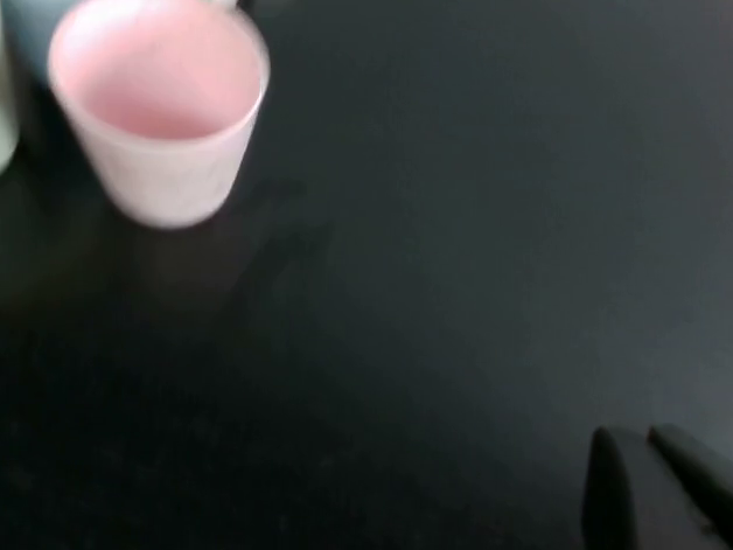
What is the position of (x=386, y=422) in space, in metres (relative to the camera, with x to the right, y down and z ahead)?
(0.009, 0.062, 0.295)

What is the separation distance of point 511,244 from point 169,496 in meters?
0.190

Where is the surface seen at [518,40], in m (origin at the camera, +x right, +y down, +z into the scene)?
(0.084, -0.130, 0.394)

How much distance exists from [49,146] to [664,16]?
13.92 inches

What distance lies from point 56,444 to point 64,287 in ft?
0.204

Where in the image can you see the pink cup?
(160, 104)

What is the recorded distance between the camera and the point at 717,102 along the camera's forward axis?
41.1cm

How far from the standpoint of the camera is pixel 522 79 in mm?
383

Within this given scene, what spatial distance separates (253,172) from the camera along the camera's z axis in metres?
0.324

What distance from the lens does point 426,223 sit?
33.5cm

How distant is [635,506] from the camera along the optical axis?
0.295ft

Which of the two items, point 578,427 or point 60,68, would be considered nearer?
point 60,68

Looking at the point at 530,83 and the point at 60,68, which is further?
the point at 530,83

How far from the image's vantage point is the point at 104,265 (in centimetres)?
29.1

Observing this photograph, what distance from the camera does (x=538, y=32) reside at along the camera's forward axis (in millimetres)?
401

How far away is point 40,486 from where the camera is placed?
0.259 m

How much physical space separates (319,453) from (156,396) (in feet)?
0.226
